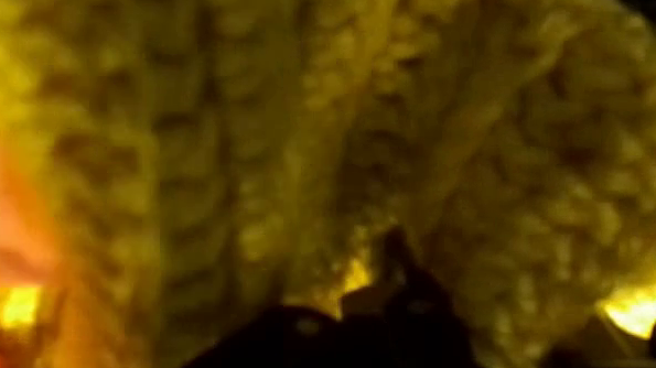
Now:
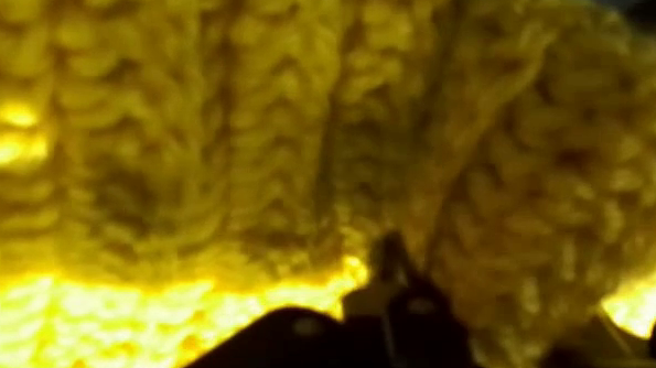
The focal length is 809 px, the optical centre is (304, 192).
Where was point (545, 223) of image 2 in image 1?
moved
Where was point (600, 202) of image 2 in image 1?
moved
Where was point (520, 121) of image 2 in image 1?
moved
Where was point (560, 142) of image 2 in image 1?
moved
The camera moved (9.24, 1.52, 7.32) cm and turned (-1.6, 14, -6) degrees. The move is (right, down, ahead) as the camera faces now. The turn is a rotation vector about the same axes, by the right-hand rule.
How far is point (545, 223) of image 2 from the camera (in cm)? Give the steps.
Same point in image 1: it moved, so can't triangulate
Depth by eye ≈ 12.6 cm
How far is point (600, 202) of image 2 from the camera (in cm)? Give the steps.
Same point in image 1: it moved, so can't triangulate
Depth by eye ≈ 12.5 cm
